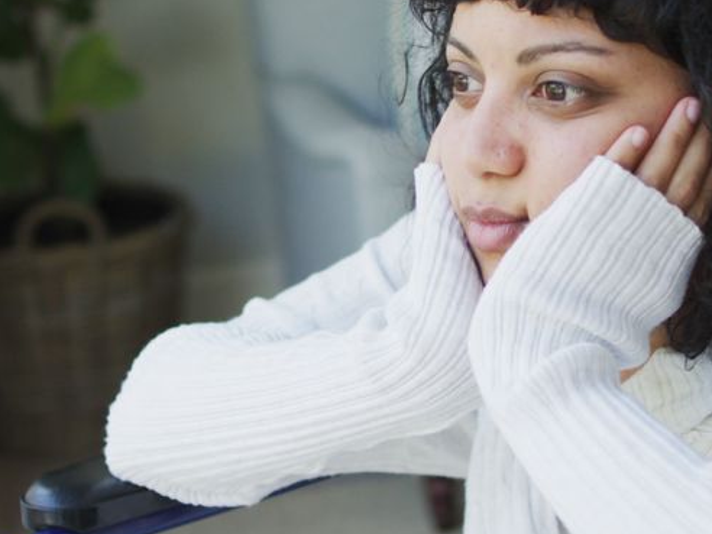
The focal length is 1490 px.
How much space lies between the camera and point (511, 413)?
0.82 m

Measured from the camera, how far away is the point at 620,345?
860 mm

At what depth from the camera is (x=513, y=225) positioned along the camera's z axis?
940mm

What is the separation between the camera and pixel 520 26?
3.00 feet

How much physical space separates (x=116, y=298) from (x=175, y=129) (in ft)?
1.99

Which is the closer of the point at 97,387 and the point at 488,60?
the point at 488,60

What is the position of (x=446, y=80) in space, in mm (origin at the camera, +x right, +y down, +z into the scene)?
(70, -145, 1159)

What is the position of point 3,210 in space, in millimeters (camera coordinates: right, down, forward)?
(-644, -104, 2804)

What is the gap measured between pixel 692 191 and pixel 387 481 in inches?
67.5

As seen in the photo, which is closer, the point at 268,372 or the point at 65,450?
the point at 268,372

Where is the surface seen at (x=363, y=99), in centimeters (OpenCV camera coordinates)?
(1, -30, 270)

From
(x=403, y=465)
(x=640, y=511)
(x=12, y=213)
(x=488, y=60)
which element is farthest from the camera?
(x=12, y=213)

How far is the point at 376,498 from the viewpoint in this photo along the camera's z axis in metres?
2.46

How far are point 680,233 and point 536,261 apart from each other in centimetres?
10

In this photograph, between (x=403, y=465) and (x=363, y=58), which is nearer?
(x=403, y=465)

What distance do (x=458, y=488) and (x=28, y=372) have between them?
762 mm

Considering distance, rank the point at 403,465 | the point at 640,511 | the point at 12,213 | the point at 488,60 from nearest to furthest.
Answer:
the point at 640,511 < the point at 488,60 < the point at 403,465 < the point at 12,213

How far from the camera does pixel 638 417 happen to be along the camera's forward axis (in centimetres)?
80

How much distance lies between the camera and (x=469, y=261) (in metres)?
0.96

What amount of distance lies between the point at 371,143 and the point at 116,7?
2.88ft

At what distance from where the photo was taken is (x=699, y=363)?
100 centimetres

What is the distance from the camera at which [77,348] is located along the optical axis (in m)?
2.58

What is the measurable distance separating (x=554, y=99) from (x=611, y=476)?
0.26m
